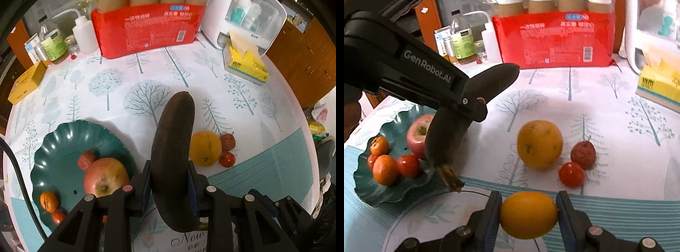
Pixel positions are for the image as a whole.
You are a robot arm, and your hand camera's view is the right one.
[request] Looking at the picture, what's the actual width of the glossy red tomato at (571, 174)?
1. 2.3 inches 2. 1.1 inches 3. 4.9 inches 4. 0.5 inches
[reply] 2.
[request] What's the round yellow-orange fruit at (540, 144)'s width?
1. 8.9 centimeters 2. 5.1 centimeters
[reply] 2.
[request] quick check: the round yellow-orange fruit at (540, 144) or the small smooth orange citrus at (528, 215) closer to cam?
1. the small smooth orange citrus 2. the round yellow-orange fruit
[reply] 1.
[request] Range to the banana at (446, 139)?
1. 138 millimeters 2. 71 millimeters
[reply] 1.
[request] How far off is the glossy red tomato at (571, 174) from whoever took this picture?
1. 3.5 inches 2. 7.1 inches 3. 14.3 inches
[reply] 2.
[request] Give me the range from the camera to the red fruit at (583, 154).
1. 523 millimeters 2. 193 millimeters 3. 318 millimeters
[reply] 2.
